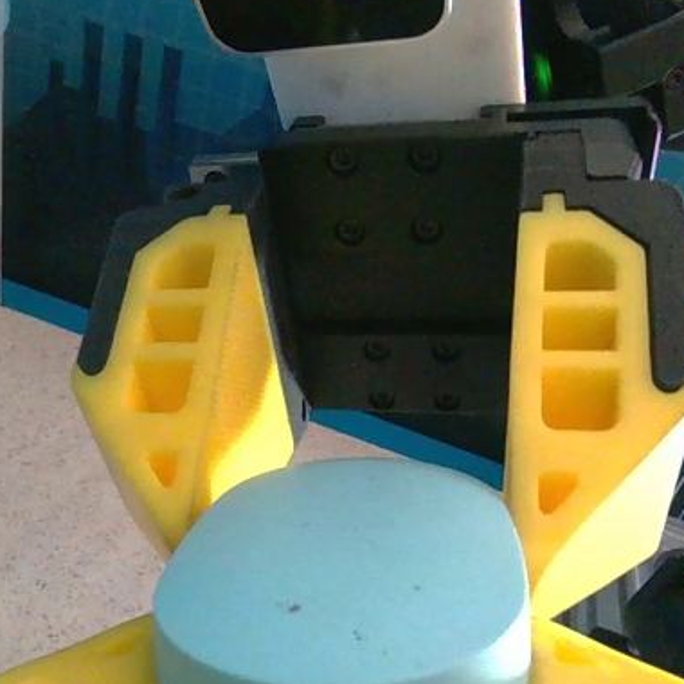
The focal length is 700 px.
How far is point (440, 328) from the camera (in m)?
0.157
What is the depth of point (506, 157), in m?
0.130
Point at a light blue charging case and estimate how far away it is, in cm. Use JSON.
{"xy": [342, 605], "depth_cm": 6.6}
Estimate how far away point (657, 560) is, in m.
0.599
